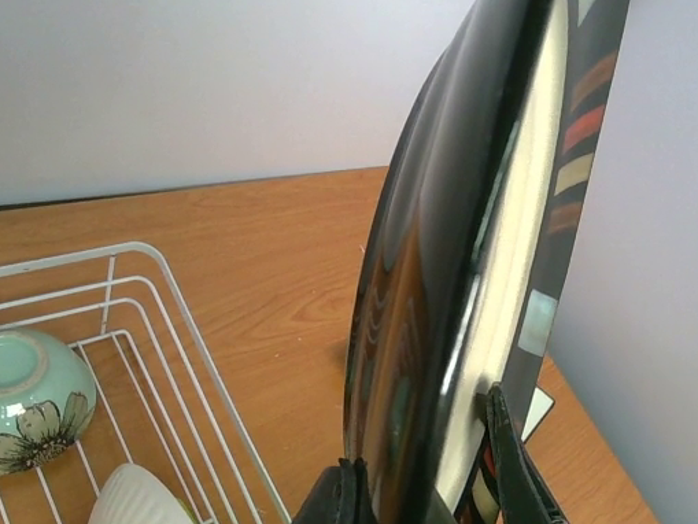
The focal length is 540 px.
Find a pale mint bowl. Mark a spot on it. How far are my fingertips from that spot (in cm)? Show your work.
Where the fingertips would meet: at (370, 499), depth ≈ 9.5 cm
Pale mint bowl: at (13, 394), depth ≈ 37.3 cm
Forward = object depth - fingertip depth = 37.3 - 9.5 = 27.8 cm
Right of the fingertips ≈ -24.7 cm
Down from the fingertips ≈ 2.9 cm
Total distance = √(forward² + right² + down²) = √(27.8² + (-24.7)² + 2.9²) = 37.3 cm
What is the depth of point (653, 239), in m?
0.697
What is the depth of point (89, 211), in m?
0.548
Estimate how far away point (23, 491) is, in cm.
40.3
